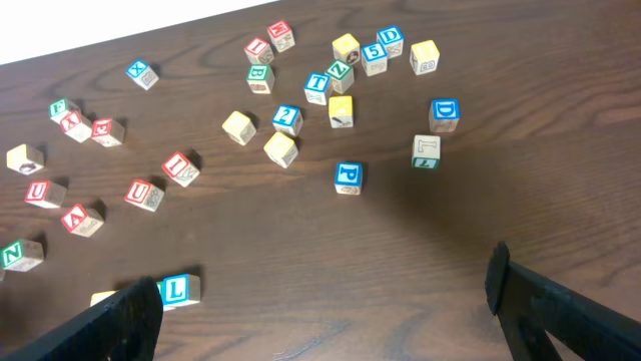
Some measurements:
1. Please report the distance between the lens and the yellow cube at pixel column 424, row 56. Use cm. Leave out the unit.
43.9
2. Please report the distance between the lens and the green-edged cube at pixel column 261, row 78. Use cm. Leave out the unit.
46.6
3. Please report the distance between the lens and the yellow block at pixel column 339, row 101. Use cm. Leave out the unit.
42.9
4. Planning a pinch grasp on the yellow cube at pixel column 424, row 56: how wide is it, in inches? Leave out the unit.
1.5
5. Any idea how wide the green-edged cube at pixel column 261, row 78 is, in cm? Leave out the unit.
4.1
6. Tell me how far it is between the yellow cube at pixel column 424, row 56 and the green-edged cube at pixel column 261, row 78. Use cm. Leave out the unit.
22.7
